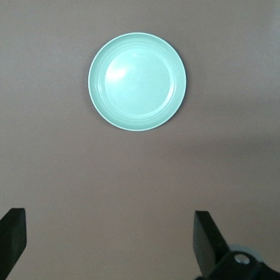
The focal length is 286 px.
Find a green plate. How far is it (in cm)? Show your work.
Pixel: (137, 82)
Endpoints: (87, 82), (186, 82)
Span in the image = 186 - 87 = 99 px
Real span ≈ 20.1 cm
Distance from the camera = focal length * real span / span in the image = 286 * 20.1 / 99 = 58.1 cm
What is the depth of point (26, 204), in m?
0.652
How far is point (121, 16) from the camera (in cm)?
59.0
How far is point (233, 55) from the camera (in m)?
0.586
